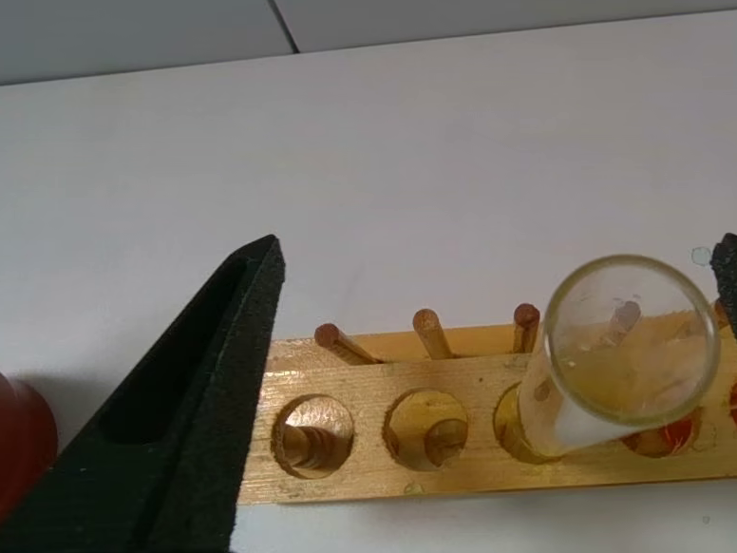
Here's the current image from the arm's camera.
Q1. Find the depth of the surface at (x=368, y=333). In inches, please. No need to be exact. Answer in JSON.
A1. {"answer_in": 10}

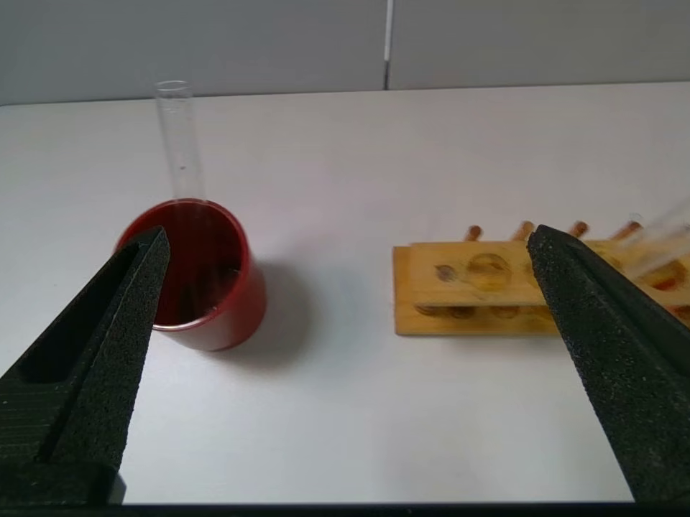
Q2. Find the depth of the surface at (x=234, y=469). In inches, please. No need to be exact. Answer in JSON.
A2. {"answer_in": 12}

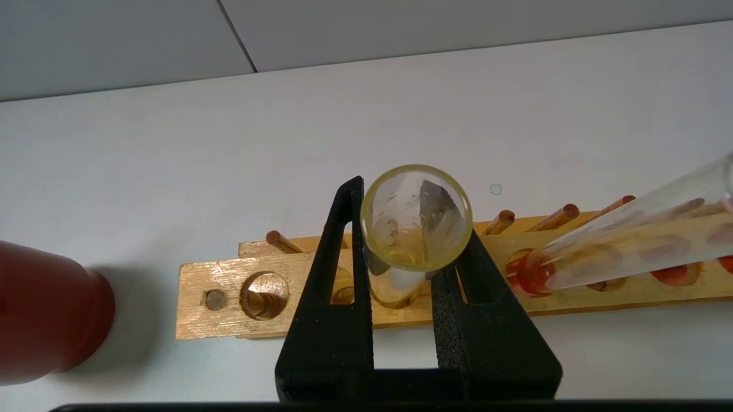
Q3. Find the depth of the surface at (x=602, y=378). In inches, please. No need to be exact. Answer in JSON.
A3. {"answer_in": 9}

